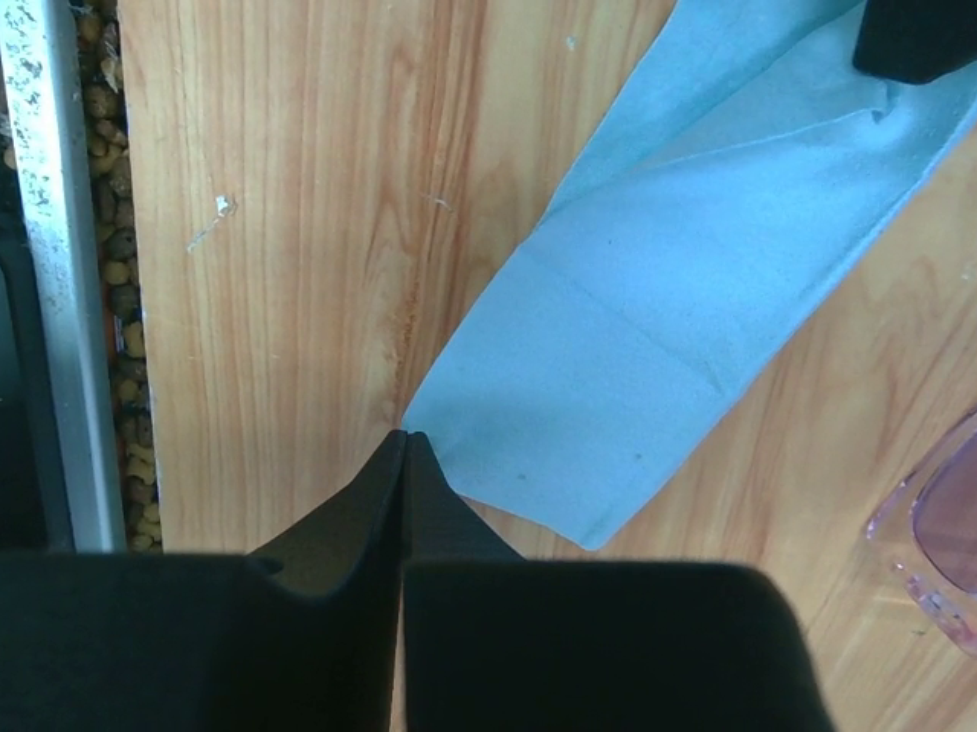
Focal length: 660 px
In 3D, how far are the fingertips from the light blue cloth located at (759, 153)? Round it. Answer in a sentence.
Distance is 10 cm.
